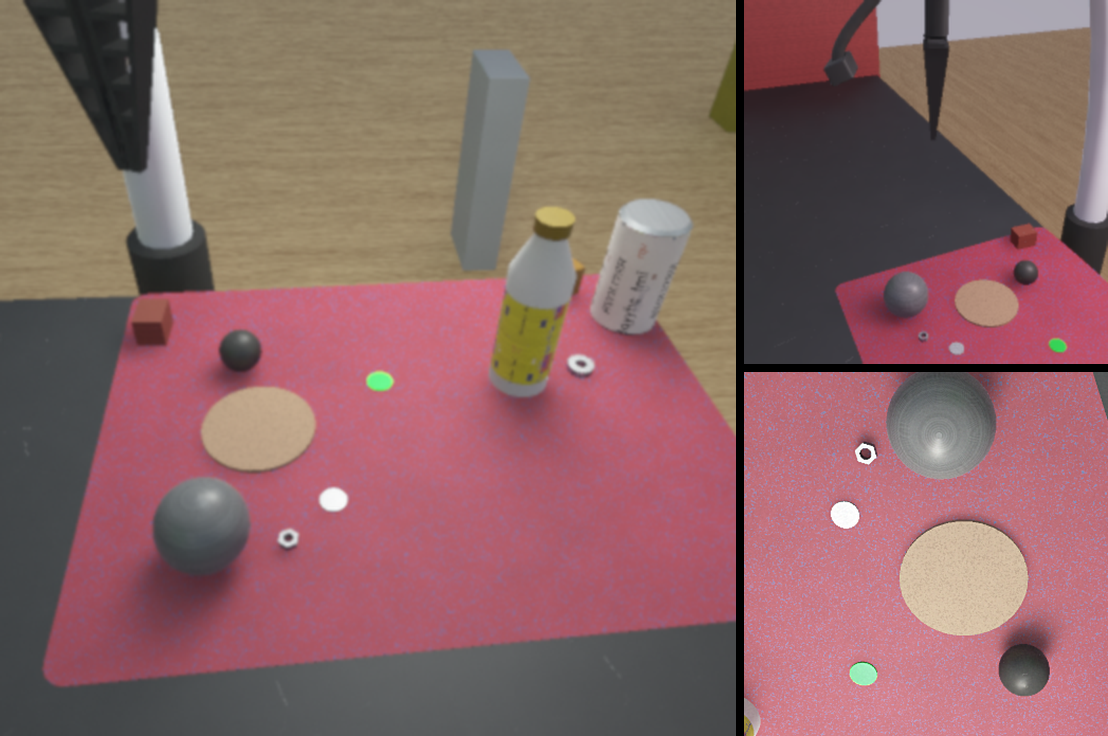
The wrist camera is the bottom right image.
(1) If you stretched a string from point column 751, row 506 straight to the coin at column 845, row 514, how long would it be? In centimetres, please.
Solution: Around 7 centimetres, point to point.
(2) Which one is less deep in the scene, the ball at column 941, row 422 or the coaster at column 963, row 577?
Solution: It looks like the ball is nearer.
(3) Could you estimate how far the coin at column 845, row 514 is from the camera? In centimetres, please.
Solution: Looks like 38 centimetres.
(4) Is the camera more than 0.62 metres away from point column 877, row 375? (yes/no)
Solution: No.
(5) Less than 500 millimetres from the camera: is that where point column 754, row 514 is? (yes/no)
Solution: Yes.
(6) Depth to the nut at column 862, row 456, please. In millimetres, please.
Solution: Estimated at 359 millimetres.
